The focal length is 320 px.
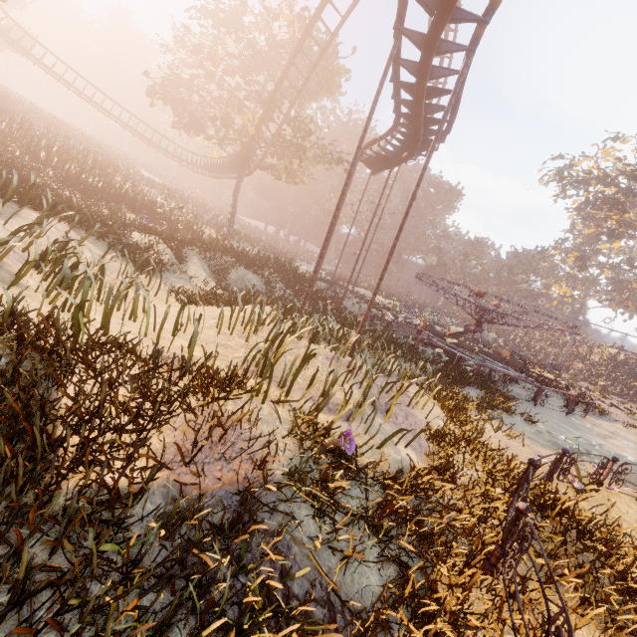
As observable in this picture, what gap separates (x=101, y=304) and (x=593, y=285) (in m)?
70.5

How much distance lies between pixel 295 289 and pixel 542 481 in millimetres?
15308

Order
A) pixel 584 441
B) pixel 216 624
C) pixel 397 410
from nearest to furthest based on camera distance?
pixel 216 624 < pixel 397 410 < pixel 584 441

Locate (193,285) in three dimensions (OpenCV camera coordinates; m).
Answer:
(-5.33, -1.42, 13.59)

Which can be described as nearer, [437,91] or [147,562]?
[147,562]

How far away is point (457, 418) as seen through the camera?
9.21 metres

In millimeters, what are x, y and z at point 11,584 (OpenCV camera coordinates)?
(-1960, 1700, 2033)

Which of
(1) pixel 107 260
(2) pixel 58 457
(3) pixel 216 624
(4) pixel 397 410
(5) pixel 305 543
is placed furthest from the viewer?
(1) pixel 107 260

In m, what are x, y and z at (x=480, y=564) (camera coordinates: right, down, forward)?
(2.35, 3.58, 4.63)

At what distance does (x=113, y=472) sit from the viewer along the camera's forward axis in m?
3.01

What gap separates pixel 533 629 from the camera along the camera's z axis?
392 cm

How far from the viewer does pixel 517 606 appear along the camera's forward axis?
4.34 meters

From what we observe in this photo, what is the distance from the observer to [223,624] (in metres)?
2.21

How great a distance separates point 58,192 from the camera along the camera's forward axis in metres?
13.3

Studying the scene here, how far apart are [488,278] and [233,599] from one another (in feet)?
273

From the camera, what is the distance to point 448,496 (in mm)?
5883

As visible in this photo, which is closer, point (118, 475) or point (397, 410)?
point (118, 475)

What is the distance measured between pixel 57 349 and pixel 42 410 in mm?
1245

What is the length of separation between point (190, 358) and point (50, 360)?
5.38ft

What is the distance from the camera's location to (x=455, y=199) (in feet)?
234

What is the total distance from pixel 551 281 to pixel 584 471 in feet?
215

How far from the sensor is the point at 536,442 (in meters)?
9.99

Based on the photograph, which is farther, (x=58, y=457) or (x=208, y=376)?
(x=208, y=376)
